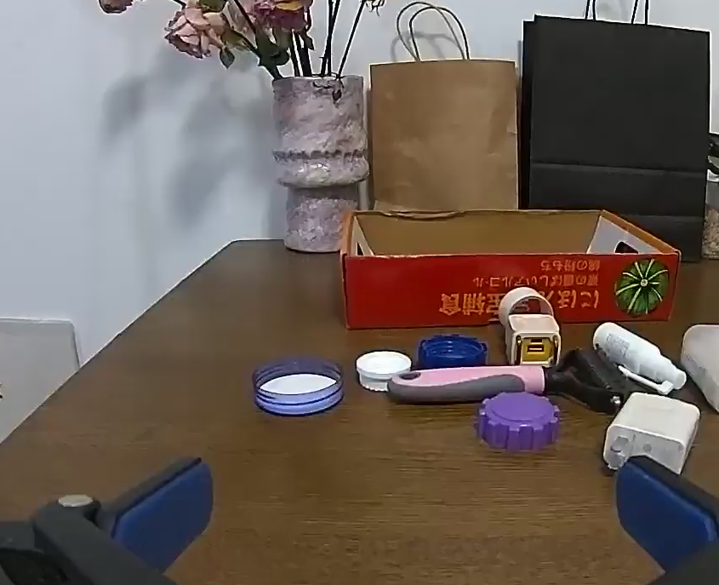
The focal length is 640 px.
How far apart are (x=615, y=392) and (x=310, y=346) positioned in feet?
0.876

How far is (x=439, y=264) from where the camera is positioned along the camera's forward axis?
571mm

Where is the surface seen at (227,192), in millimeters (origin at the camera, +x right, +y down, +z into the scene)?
(-212, -160, 993)

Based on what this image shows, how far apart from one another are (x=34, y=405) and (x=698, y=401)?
1179 mm

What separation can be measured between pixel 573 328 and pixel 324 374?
248mm

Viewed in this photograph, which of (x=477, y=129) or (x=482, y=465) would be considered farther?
(x=477, y=129)

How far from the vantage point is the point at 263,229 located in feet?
3.295

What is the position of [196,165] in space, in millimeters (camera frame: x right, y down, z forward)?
(-264, -203, 987)

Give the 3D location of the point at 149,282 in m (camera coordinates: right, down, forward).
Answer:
(-0.363, -0.019, 1.057)

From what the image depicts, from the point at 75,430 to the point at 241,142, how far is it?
638mm

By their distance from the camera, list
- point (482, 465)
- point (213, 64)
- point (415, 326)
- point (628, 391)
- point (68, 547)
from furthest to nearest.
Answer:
point (213, 64)
point (415, 326)
point (628, 391)
point (482, 465)
point (68, 547)

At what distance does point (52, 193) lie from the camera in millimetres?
1032

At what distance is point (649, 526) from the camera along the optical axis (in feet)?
0.367

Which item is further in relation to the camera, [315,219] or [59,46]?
[59,46]

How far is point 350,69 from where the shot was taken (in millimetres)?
912

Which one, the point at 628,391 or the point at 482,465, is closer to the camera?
the point at 482,465

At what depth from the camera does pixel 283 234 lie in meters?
1.002

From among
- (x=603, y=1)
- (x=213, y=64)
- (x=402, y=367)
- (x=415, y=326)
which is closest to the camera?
(x=402, y=367)

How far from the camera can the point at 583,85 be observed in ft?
2.544

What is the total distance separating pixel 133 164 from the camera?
99.9cm

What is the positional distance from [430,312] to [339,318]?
0.313 ft

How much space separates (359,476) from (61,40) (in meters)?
0.946

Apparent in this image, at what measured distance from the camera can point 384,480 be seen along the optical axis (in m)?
0.361
